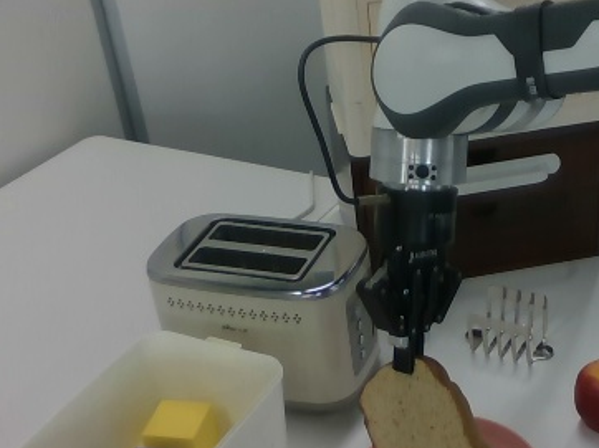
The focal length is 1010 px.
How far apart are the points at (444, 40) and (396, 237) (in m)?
0.222
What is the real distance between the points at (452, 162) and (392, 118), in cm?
12.6
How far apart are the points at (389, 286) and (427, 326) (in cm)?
6.0
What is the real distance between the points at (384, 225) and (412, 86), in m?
0.191
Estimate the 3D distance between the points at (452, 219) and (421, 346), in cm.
12.7
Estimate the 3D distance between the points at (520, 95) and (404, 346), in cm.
31.3
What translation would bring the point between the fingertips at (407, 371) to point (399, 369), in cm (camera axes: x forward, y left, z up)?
-1.3, 0.8, 0.3
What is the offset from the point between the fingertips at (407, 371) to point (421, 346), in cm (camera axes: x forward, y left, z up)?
-0.9, -1.2, 2.4
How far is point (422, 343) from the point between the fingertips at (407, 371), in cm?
3.2
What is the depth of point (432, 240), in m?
0.897
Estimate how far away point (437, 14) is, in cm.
73.8
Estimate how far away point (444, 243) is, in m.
0.905
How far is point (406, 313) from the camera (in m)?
0.926
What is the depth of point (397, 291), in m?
0.916
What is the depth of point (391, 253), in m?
0.902
